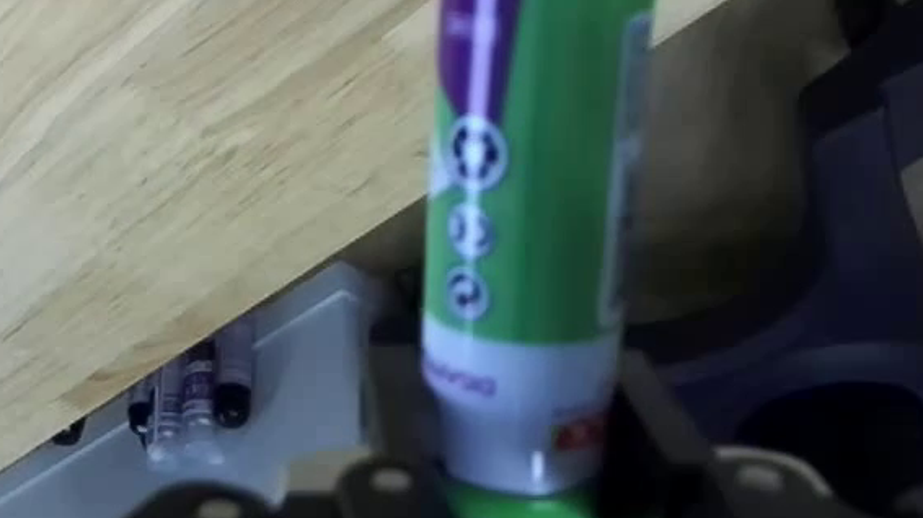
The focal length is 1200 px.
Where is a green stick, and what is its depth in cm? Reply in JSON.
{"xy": [543, 136], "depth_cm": 13.8}
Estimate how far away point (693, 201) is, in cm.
154.3
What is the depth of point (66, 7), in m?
0.38
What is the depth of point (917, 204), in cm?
154.1
